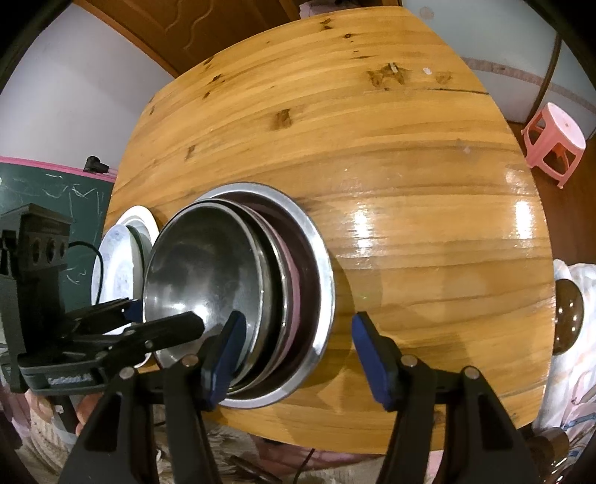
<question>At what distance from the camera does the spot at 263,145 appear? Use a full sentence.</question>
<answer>The spot at 263,145 sits 21.3 centimetres from the camera.</answer>
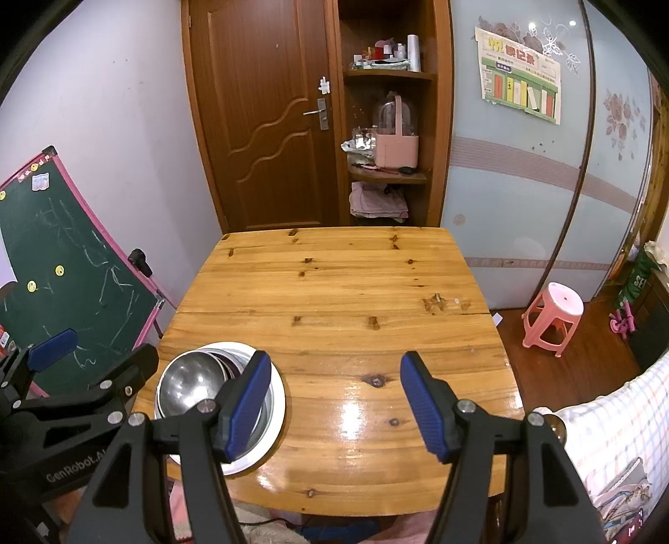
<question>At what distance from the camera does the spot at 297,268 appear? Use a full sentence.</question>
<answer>The spot at 297,268 sits 57.7 centimetres from the camera.</answer>
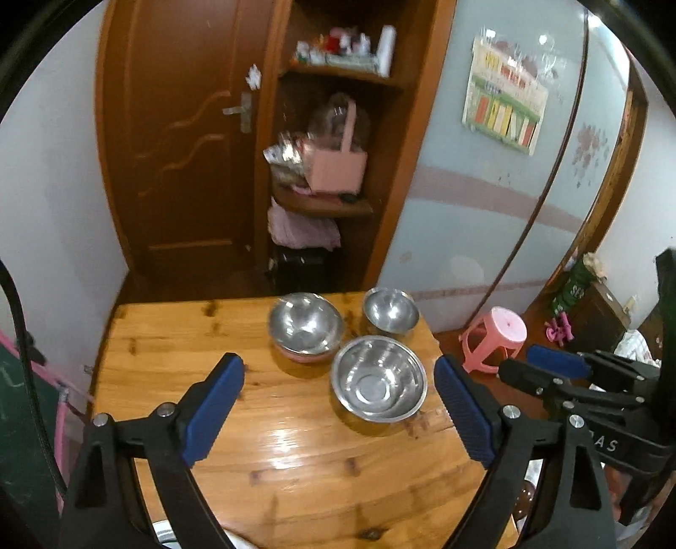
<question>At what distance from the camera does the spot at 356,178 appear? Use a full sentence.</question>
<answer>The spot at 356,178 sits 81.2 centimetres from the camera.</answer>
